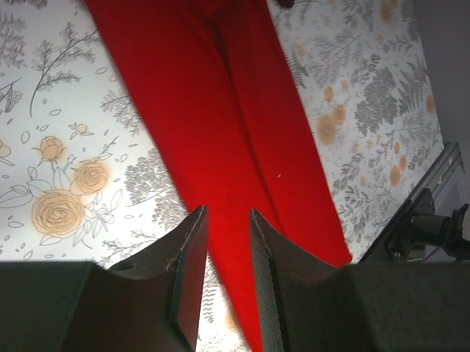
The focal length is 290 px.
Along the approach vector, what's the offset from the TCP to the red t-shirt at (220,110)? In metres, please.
approx. 0.186 metres
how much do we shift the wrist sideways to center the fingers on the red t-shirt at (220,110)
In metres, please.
0.009 metres to the left
